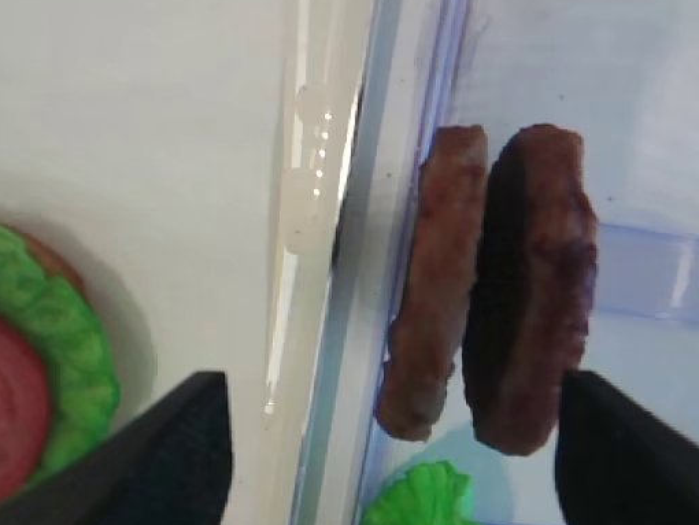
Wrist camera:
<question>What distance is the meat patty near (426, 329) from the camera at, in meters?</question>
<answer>~0.149 m</answer>
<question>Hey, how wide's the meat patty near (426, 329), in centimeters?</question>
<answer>~1.4 cm</answer>
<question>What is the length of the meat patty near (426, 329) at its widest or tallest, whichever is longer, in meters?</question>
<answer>~0.081 m</answer>
